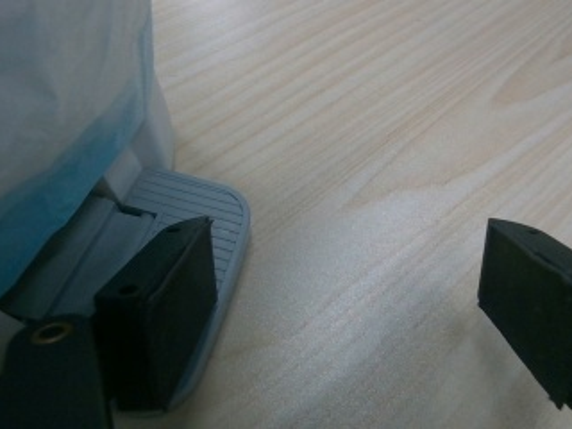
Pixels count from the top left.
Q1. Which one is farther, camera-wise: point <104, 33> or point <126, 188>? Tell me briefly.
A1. That's point <126, 188>.

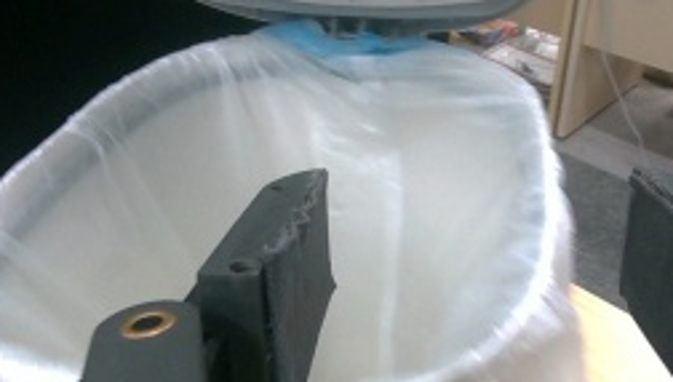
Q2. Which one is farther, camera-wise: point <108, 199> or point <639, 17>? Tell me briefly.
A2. That's point <639, 17>.

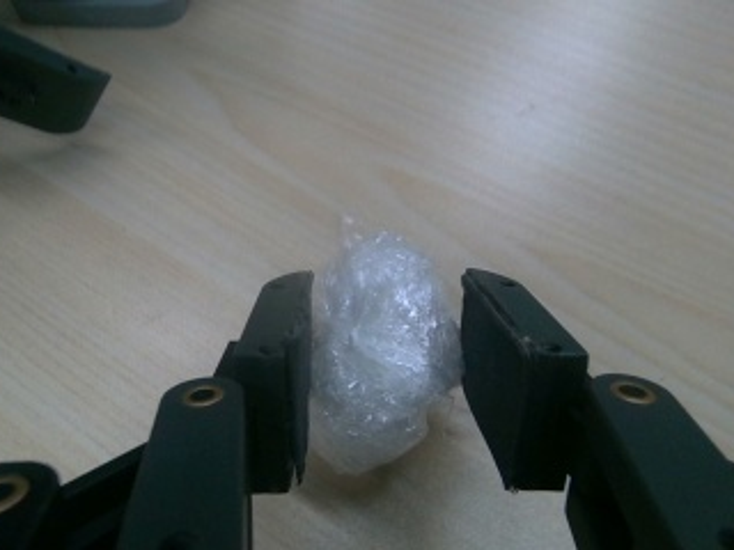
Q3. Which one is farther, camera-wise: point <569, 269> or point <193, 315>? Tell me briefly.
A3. That's point <569, 269>.

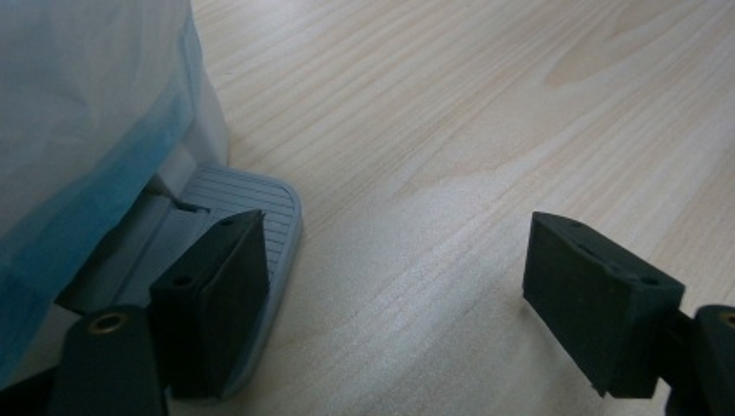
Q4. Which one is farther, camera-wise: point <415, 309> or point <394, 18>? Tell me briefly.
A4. That's point <394, 18>.

